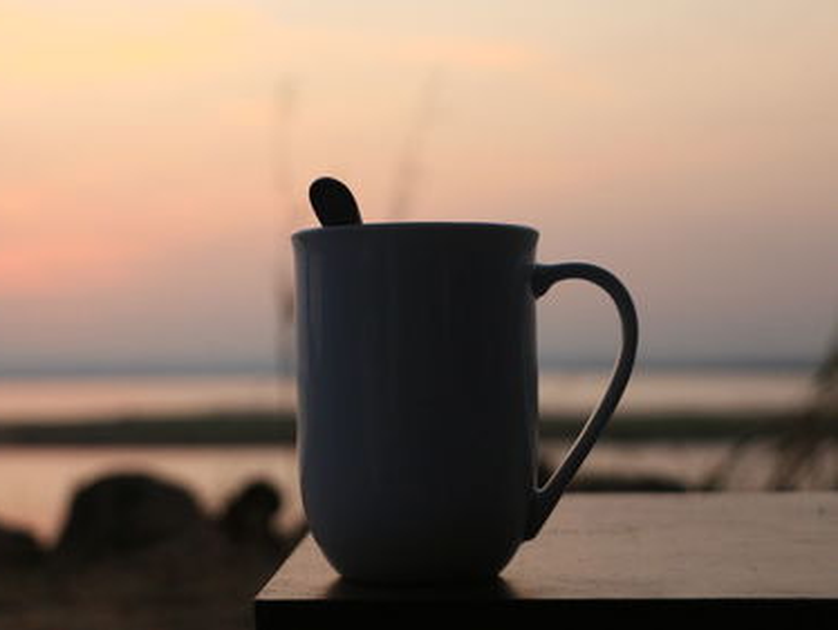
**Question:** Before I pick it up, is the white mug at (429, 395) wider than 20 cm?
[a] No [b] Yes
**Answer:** a

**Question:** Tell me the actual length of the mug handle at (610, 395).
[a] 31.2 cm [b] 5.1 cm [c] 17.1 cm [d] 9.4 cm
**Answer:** d

